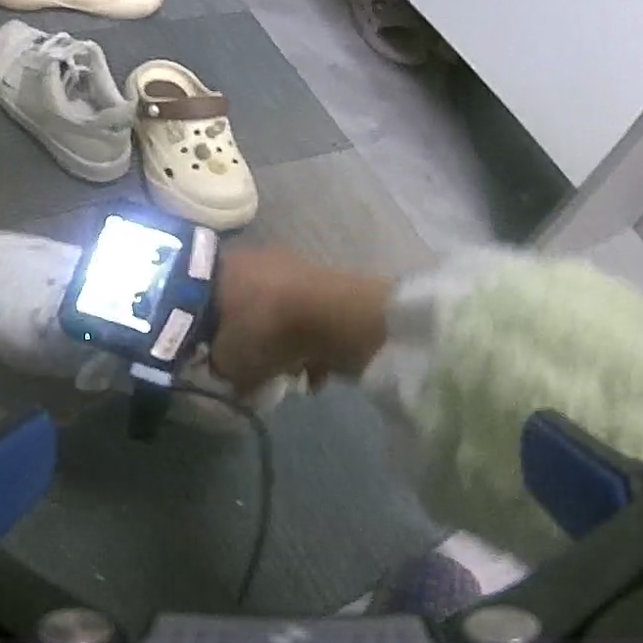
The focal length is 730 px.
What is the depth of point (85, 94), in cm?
78.4
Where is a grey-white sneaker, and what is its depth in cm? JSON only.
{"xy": [58, 89], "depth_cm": 75.0}
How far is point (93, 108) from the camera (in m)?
0.79
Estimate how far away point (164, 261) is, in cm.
38.9
